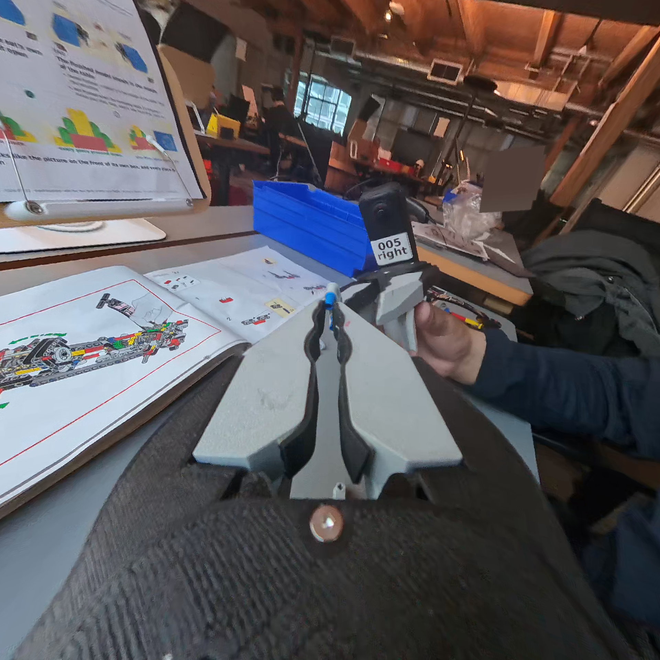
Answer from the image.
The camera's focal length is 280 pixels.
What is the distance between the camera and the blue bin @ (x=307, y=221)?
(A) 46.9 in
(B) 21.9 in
(B)
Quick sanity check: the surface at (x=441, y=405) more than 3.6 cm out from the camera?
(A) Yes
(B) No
(A)
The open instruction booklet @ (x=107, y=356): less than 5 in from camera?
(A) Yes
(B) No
(B)
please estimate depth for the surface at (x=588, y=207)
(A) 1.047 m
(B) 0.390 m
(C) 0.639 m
(A)
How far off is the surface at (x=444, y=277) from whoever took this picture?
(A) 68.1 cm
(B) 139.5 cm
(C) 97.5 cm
(A)
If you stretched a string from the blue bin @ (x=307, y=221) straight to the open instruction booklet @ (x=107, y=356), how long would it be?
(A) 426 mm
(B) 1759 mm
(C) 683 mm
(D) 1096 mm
(A)
